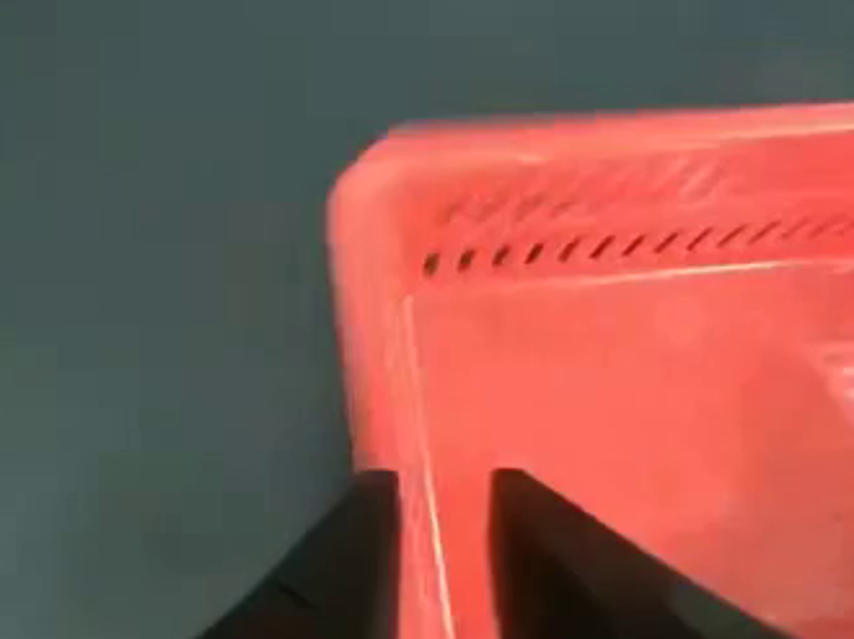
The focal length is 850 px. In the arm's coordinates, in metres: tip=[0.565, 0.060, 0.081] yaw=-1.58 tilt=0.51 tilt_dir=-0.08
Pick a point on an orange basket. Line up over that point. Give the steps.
Orange basket: at (821, 327)
Going straight down, the gripper lands at: (427, 519)
Offset right in the image ~ 0.079 m
Offset up in the image ~ 0.038 m
Image right, in the arm's axes = (cos(yaw), sin(yaw)) = (cos(-1.58), sin(-1.58)) = (-0.009, -1.000)
Image up, in the arm's axes = (-sin(yaw), cos(yaw)) = (1.000, -0.009)
Move = offset right * image right + offset up * image up = 0.079 * (-0.009, -1.000) + 0.038 * (1.000, -0.009) = (0.037, -0.079) m
Goal = tip + move = (0.565, 0.060) + (0.037, -0.079) = (0.602, -0.019) m
Length of the move = sqrt(0.037**2 + (-0.079)**2) = 0.087 m
Already lined up (within 0.02 m)? 0.087 >= 0.02, so no
